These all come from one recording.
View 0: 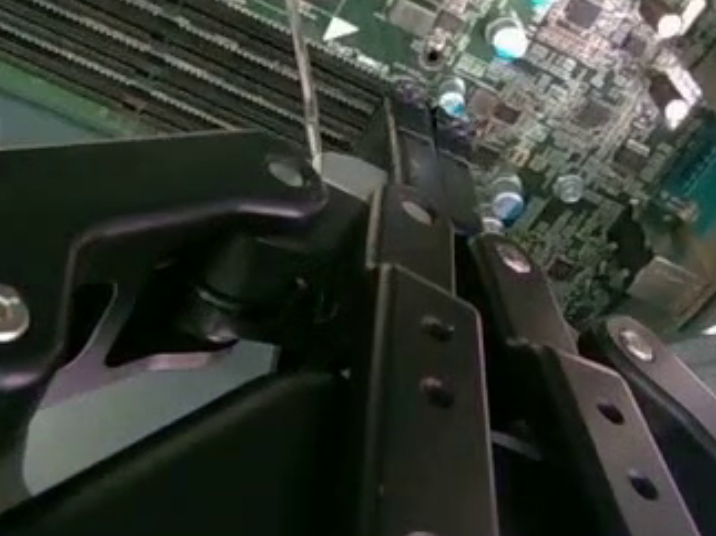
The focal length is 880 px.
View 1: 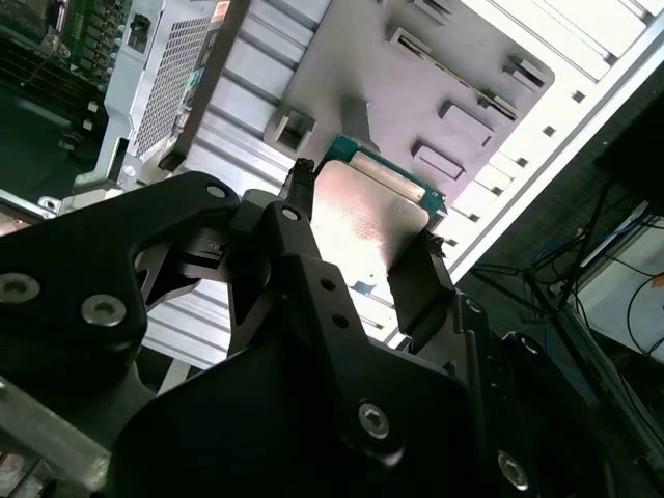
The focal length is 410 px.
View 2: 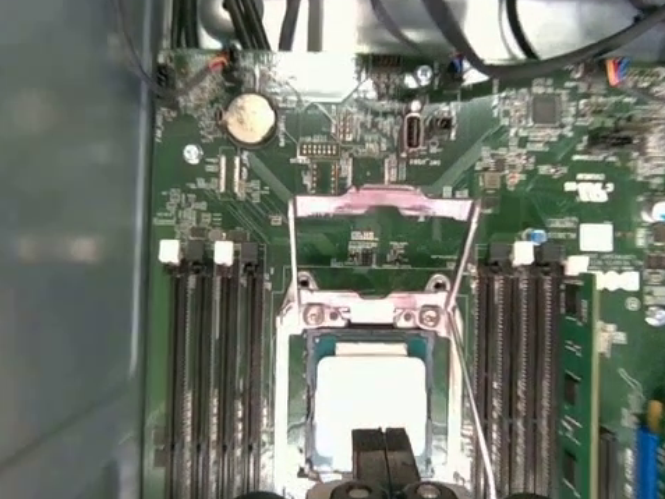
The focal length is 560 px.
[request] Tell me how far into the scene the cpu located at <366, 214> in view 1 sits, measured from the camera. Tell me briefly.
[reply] Roughly 14.4 cm from the viewpoint.
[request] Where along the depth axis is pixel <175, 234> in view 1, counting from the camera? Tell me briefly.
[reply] It's about 8.9 cm away.
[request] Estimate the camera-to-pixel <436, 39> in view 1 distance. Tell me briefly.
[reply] Somewhere near 37.7 cm.
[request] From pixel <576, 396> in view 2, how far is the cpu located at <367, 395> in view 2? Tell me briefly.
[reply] Approximately 7.9 cm.
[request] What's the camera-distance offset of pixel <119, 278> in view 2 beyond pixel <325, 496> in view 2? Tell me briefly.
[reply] Approximately 9.2 cm.
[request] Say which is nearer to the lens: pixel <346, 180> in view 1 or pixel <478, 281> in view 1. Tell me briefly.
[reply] Going with pixel <346, 180> in view 1.
